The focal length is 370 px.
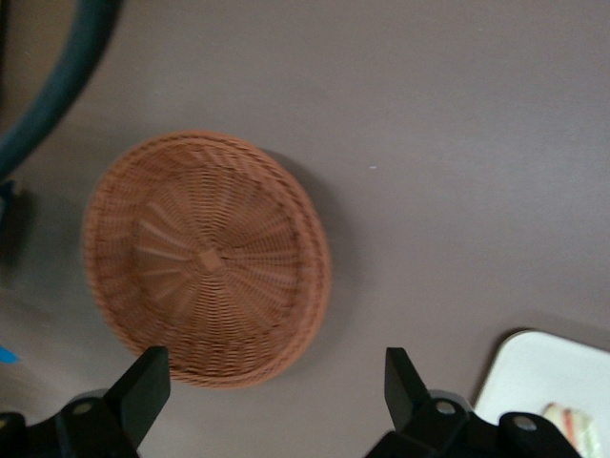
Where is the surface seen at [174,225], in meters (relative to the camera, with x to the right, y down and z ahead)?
(-0.160, -0.010, 0.445)

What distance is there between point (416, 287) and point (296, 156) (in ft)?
0.651

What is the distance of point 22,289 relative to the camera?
532 mm

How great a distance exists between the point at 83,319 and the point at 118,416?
1.603 feet

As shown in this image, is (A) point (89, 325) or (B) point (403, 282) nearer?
(B) point (403, 282)

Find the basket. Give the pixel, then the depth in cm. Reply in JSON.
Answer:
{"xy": [205, 259], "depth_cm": 44.0}

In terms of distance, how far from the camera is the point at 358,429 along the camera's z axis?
46.5 centimetres

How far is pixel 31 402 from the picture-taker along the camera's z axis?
56.9 centimetres

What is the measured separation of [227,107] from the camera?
41.9cm

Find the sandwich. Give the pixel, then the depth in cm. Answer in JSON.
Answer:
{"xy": [571, 421], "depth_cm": 40.4}

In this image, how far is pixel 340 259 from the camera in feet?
1.399

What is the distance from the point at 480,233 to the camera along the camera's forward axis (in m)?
0.391

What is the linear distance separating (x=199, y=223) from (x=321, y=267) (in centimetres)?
16.0

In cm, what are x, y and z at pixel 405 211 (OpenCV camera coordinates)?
(10.6, -2.5, 40.2)

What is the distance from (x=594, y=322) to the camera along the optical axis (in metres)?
0.385

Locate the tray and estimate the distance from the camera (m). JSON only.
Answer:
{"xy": [539, 367], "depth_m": 0.402}

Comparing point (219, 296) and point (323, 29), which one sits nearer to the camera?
point (323, 29)

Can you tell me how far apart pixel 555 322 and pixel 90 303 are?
1.903ft

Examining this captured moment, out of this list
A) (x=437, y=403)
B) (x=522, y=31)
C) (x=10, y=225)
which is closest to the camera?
(x=437, y=403)

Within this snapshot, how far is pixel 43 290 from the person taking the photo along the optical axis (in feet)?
1.720
